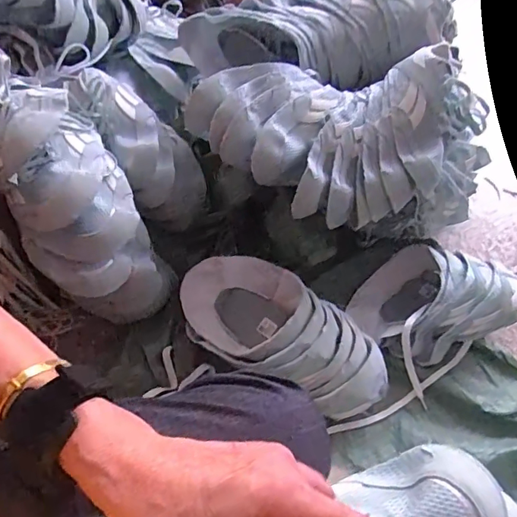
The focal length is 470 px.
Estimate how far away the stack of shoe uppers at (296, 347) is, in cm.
73.4
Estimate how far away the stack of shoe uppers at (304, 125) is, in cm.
69.4
